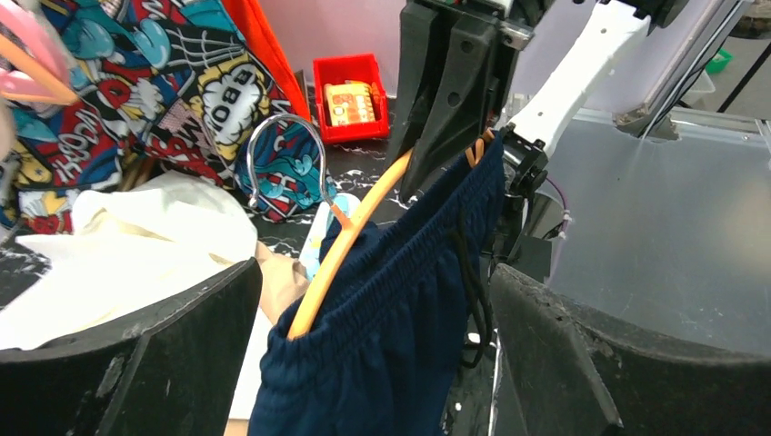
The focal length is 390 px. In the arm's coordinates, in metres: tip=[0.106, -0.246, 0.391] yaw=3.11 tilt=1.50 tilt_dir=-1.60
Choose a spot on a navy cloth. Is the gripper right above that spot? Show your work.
Navy cloth: pixel (357, 379)
Going straight down, the gripper lands at: (373, 359)
Error right in the picture ≈ -0.010 m
Error up in the picture ≈ -0.011 m
Picture right, in the arm's axes = (cos(yaw), sin(yaw)) = (cos(3.11), sin(3.11)) = (-1.000, 0.032)
Picture up, in the arm's axes = (-sin(yaw), cos(yaw)) = (-0.032, -1.000)
Move = error right · picture right + error up · picture up = -0.010 · (-1.000, 0.032) + (-0.011) · (-0.032, -1.000) = (0.010, 0.011) m
Goal = tip + move = (0.106, -0.246) + (0.010, 0.011) = (0.116, -0.235) m
Length of the move = √(0.010² + 0.011²) = 0.015 m
Lined up (within 0.02 m)? 0.015 < 0.02, so yes
